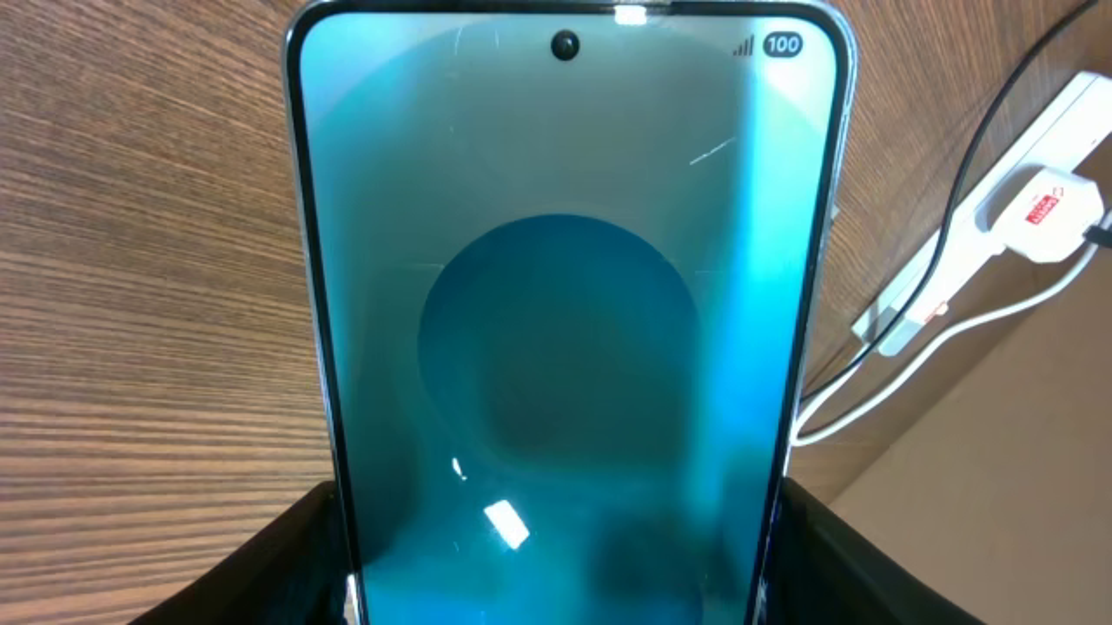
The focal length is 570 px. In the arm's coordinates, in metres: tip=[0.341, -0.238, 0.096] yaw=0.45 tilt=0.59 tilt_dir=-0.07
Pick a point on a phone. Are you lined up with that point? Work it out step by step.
Phone: at (565, 157)
Spot straight below the gripper: (551, 512)
Offset right in the image ≈ 0.011 m
Offset up in the image ≈ 0.055 m
Image right, in the arm's axes = (cos(yaw), sin(yaw)) = (cos(0.45), sin(0.45)) = (0.900, 0.435)
Image up, in the arm's axes = (-sin(yaw), cos(yaw)) = (-0.435, 0.900)
Move = offset right × image right + offset up × image up = 0.011 × (0.900, 0.435) + 0.055 × (-0.435, 0.900) = (-0.014, 0.054) m
Goal = tip + move = (0.341, -0.238) + (-0.014, 0.054) = (0.327, -0.184) m
Length of the move = √((-0.014)² + 0.054²) = 0.056 m
Lined up (within 0.02 m)? 0.056 ≥ 0.02, so no
